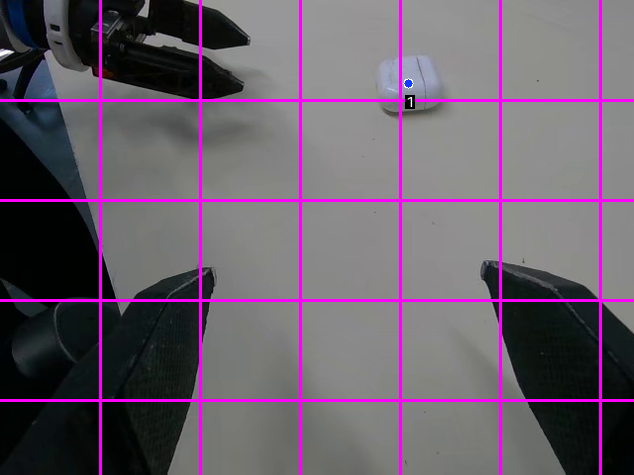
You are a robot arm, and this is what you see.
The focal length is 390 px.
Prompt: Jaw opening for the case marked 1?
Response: 0.042 meters.

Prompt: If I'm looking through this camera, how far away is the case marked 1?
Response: 0.258 meters.

